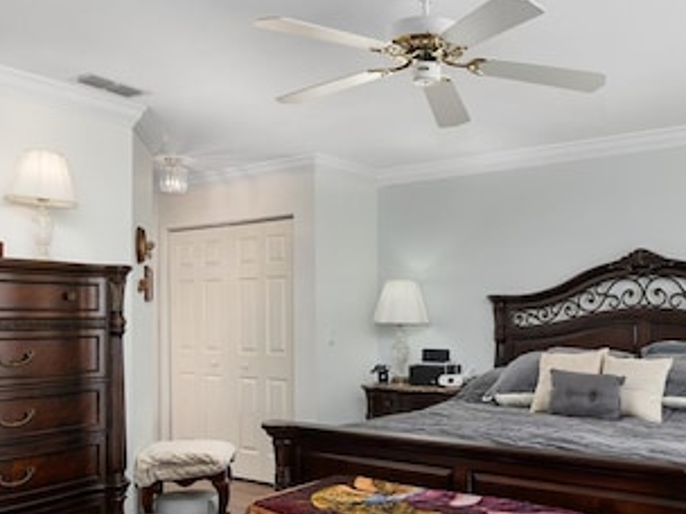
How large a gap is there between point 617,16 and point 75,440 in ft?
9.64

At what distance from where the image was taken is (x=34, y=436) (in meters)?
3.27

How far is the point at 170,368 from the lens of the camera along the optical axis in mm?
6412

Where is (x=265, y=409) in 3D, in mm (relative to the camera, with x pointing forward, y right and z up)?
(5670, -575, -1186)

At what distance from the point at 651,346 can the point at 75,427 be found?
315 centimetres

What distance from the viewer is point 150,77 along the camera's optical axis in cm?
381

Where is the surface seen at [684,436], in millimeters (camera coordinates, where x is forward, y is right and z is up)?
(2797, 1419, -743)

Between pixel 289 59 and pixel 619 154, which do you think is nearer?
pixel 289 59

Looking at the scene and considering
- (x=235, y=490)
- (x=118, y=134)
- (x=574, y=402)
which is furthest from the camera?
(x=235, y=490)

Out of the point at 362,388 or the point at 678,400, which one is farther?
the point at 362,388

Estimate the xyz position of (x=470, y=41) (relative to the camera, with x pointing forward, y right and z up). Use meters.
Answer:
(2.36, 0.42, 0.69)

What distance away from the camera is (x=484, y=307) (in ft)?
17.2

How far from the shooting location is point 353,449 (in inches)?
119

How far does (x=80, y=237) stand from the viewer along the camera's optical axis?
4.05 m

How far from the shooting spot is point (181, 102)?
4206mm

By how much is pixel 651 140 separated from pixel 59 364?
142 inches

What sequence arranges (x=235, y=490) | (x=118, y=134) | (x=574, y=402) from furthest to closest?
1. (x=235, y=490)
2. (x=118, y=134)
3. (x=574, y=402)

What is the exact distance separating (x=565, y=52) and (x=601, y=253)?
1.86 m

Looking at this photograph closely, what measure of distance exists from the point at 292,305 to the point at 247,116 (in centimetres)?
164

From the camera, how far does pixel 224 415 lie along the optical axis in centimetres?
596

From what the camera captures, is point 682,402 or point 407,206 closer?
point 682,402

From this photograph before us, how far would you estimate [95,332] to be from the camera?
3.50 m

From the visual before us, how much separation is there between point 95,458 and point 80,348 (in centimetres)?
51
